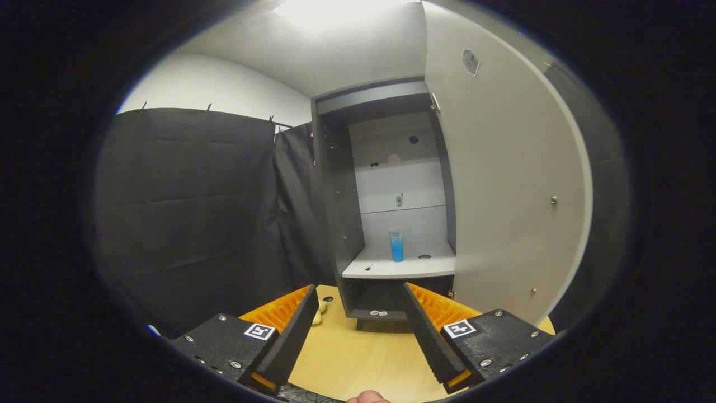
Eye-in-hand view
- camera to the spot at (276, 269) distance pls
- 1.015 m
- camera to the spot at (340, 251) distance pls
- 0.539 m
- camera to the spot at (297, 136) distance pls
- 1.164 m
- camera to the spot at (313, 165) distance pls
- 1.146 m
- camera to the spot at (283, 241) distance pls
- 1.102 m
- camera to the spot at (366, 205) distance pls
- 0.757 m
